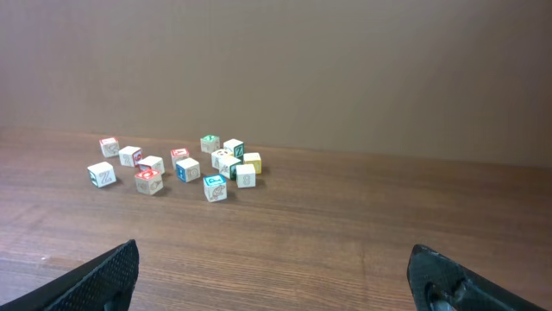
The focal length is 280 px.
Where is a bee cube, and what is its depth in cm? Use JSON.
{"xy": [109, 142], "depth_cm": 56.4}
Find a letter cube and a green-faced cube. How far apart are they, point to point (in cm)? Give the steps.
Letter cube: at (213, 181), depth ≈ 43.4 cm
Green-faced cube: at (228, 161), depth ≈ 49.5 cm
Gap across the image ≈ 3.4 cm
Depth gap = 49.5 − 43.4 = 6.1 cm
Straight-line distance = √(gap across the image² + depth gap²) = √(3.4² + 6.1²) = 7.0 cm
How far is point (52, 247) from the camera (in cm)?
33.8
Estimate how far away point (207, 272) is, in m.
0.312
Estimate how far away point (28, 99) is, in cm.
67.3
